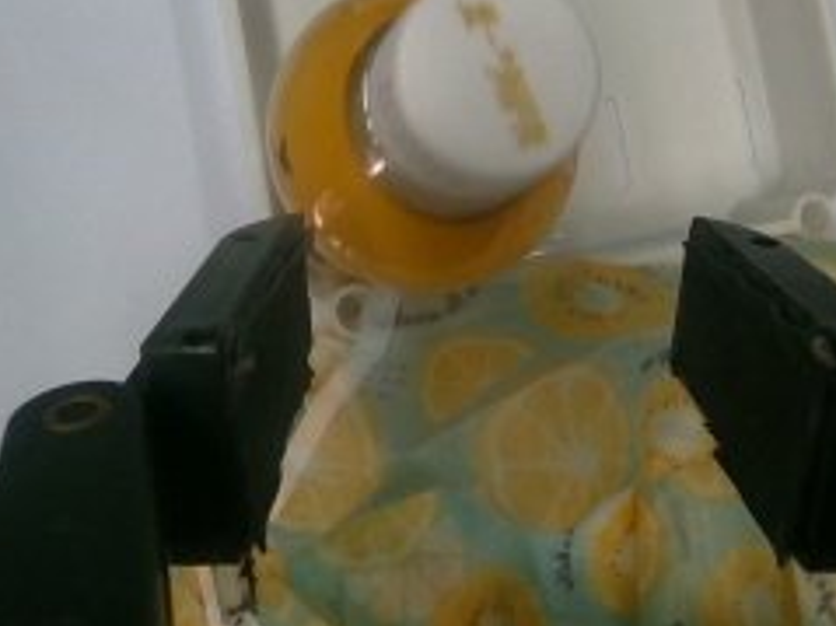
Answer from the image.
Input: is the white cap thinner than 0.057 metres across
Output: yes
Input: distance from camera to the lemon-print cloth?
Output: 0.180 metres
